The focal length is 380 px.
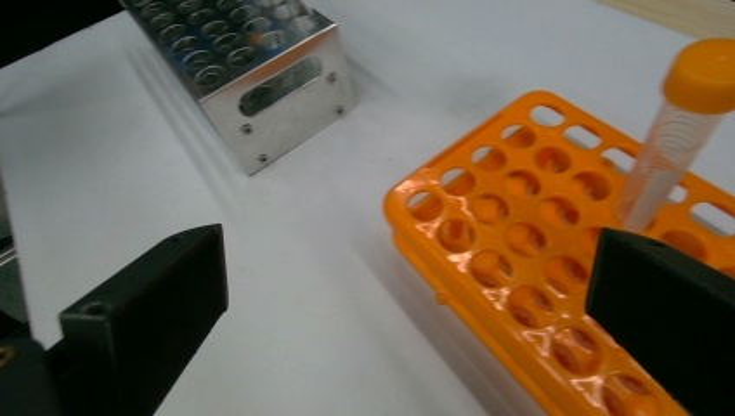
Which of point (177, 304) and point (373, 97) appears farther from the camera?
point (373, 97)

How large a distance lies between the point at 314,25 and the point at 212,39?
0.072 meters

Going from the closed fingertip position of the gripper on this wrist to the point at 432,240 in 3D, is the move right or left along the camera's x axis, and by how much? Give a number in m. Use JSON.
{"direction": "right", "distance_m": 0.022}

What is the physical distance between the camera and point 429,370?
0.194 meters

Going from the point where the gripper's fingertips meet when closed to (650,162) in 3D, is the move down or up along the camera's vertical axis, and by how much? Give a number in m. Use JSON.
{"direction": "up", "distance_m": 0.026}

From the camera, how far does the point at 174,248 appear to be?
0.079 metres

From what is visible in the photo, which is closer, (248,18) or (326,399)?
(326,399)

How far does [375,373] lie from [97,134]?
1.069 ft

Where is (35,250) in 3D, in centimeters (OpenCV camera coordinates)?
(-24.8, 3.1, 28.0)

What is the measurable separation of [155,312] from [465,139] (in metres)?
0.179

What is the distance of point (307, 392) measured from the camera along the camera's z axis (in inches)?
7.79

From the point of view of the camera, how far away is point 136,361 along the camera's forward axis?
6.2 centimetres

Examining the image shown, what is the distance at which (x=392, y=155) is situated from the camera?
0.895ft

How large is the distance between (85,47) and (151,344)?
500 millimetres

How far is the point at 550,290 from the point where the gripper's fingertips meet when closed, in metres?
0.087

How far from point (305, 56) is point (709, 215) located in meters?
0.241

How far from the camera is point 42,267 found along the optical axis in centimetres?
27.0

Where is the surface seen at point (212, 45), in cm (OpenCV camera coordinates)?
(-10.3, -10.9, 25.1)

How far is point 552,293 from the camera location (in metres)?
0.158

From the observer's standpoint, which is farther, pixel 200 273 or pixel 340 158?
pixel 340 158

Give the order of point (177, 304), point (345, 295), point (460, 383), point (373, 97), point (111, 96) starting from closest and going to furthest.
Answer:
point (177, 304)
point (460, 383)
point (345, 295)
point (373, 97)
point (111, 96)

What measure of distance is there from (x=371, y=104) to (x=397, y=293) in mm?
158

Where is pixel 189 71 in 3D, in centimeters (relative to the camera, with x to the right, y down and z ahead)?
(-11.3, -8.8, 24.0)

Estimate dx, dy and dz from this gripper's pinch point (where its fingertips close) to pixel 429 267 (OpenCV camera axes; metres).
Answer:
(0.022, 0.020, 0.071)

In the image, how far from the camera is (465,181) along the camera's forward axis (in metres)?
0.197

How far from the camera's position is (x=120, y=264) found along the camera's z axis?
0.856 feet

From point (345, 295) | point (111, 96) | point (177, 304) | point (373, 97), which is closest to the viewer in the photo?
point (177, 304)
